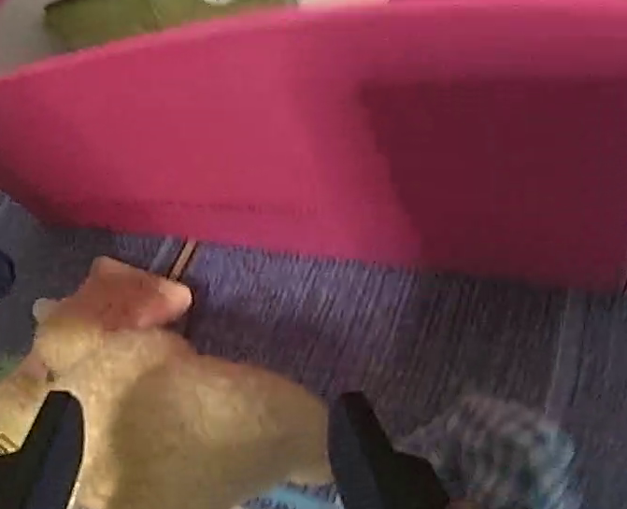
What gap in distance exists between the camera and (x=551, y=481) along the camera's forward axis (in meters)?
0.111

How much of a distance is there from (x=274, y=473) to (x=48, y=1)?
28.8 cm

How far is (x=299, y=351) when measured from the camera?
0.194 metres

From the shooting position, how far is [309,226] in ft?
0.632

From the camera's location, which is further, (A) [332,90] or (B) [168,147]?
(B) [168,147]

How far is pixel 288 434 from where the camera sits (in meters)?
0.128

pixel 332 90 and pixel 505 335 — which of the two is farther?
pixel 505 335

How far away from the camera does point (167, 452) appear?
12.0 centimetres

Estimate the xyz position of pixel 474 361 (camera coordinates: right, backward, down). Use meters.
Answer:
(0.050, -0.170, 0.032)

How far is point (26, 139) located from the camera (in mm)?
200

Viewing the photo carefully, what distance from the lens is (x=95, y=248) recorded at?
265mm

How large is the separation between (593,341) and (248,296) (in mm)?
124

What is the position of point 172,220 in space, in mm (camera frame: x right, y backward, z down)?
(-57, -230, -14)

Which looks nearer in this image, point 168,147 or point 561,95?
point 561,95

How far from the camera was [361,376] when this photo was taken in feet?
0.592

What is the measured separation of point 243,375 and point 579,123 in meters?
0.093

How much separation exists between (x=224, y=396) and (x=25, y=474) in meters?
0.052

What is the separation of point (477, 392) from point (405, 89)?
91 mm

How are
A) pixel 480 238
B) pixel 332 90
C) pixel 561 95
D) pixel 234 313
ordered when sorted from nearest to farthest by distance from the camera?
pixel 561 95
pixel 332 90
pixel 480 238
pixel 234 313

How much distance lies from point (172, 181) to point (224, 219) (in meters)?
0.025

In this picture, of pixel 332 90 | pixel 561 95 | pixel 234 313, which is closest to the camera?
pixel 561 95

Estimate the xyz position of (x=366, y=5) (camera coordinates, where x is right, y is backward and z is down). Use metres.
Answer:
(0.012, -0.103, -0.047)

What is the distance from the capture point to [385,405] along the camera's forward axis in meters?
0.172
